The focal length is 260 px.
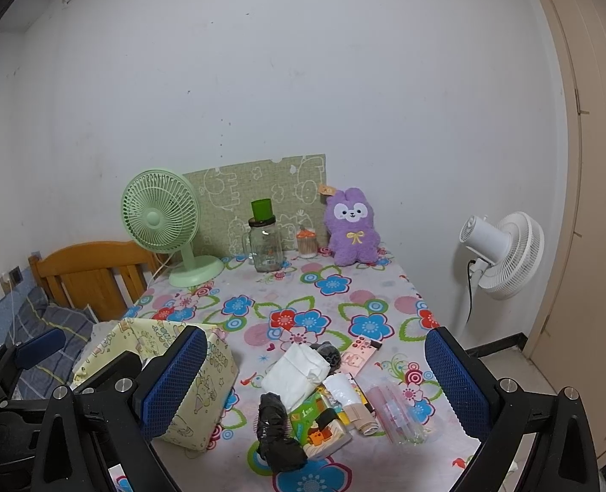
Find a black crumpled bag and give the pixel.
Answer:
(277, 433)

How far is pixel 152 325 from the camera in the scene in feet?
1.149

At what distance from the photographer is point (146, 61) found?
58.2cm

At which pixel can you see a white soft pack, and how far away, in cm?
[294, 373], 31.1 cm

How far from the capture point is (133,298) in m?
0.861

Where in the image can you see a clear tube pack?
(392, 411)

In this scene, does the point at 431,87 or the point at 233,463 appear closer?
the point at 233,463

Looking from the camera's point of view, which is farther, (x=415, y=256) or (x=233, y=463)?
(x=415, y=256)

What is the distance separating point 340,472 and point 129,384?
0.868ft

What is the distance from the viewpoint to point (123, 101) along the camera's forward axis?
627mm

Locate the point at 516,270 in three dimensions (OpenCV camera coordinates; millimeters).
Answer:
(574, 63, 531)

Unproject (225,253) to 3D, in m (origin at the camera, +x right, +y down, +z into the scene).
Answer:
(-0.251, 0.025, 0.831)

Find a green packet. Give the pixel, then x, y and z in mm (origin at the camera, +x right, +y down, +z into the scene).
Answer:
(318,420), at (15, 196, 248)

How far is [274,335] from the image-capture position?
0.451 m

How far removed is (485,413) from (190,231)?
2.110 ft

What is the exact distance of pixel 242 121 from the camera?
0.682 m

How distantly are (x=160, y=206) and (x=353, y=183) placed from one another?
0.530 meters

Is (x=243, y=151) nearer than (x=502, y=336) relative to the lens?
Yes

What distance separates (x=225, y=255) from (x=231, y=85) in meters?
0.532

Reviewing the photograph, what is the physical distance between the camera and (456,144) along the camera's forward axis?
27.21 inches

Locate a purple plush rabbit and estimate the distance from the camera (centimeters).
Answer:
(354, 228), 66.8 centimeters

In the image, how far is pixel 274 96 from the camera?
0.657 metres
